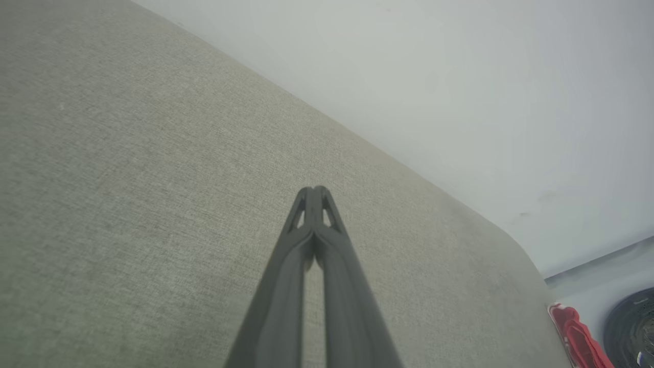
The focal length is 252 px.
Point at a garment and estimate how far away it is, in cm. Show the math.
Position in the image: (575, 332)
Edges: (565, 348), (590, 331)
Span in pixels = √((590 − 565)² + (348 − 331)²) = 30 px
True span ≈ 4.9 cm
Distance = focal length × true span / span in pixels = 252 × 4.9 / 30 = 41.2 cm
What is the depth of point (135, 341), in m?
0.131
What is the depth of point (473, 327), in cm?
29.0
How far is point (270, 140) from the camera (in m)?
0.298
